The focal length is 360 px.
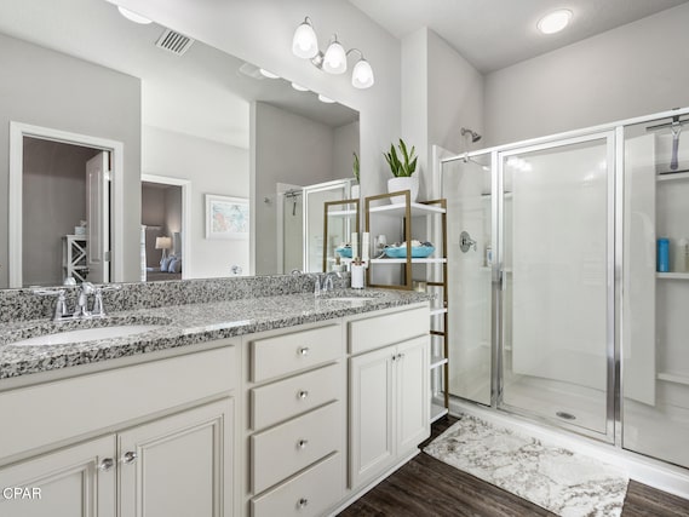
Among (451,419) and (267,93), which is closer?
(267,93)

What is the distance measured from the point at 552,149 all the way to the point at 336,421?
6.42 ft

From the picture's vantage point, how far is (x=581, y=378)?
2125 mm

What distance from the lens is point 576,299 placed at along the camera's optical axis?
7.00ft

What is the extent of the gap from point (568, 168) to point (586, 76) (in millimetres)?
1018

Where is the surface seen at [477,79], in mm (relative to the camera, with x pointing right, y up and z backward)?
(1113, 1498, -3002)

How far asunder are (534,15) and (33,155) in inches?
110

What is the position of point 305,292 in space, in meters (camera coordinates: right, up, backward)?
(-0.21, -0.19, -1.97)

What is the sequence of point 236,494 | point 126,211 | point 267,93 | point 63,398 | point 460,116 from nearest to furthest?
point 63,398 → point 236,494 → point 126,211 → point 267,93 → point 460,116

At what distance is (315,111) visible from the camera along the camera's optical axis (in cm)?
204

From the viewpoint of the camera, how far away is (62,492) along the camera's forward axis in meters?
0.75

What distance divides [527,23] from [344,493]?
294cm

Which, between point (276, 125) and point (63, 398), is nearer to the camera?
point (63, 398)

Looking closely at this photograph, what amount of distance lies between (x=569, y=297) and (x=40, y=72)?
2.69m

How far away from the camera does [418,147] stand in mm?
2475

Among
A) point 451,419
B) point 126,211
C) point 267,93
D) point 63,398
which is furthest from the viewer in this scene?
point 451,419

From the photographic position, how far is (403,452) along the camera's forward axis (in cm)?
172

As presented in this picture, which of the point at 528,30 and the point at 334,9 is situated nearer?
the point at 334,9

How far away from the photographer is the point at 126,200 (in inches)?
52.8

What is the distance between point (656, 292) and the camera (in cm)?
185

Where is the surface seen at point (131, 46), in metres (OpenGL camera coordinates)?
(-0.80, 0.79, -1.34)

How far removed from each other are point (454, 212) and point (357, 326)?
4.71ft

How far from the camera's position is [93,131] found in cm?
126
